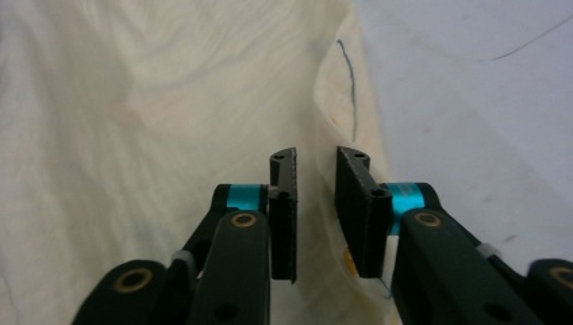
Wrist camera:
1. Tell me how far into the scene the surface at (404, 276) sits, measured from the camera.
6.6 cm
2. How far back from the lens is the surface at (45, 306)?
12.0 cm
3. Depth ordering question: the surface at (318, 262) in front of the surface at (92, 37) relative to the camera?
yes
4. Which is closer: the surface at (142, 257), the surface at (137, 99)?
the surface at (142, 257)
